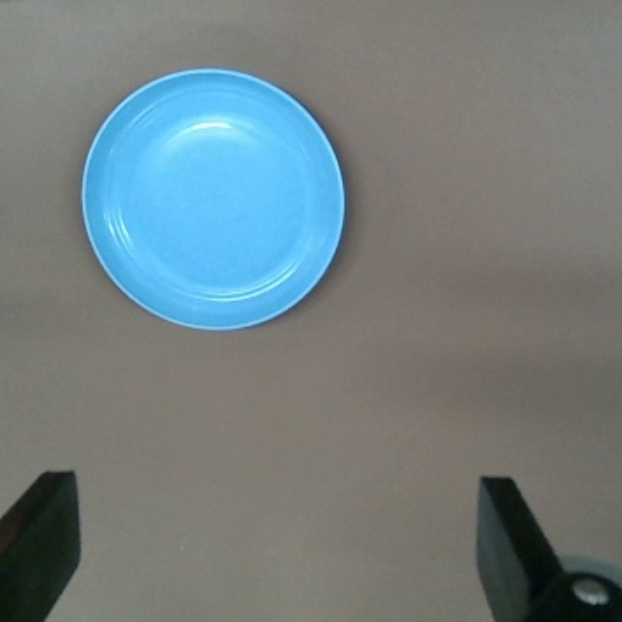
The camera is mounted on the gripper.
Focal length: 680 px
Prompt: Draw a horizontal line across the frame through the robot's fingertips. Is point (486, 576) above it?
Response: no

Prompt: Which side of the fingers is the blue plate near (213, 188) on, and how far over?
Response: left 3.0 inches

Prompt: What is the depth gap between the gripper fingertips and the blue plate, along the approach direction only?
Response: 14.9 inches

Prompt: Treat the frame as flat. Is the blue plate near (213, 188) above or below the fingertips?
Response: above

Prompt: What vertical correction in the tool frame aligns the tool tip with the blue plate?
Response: up 2.4 inches

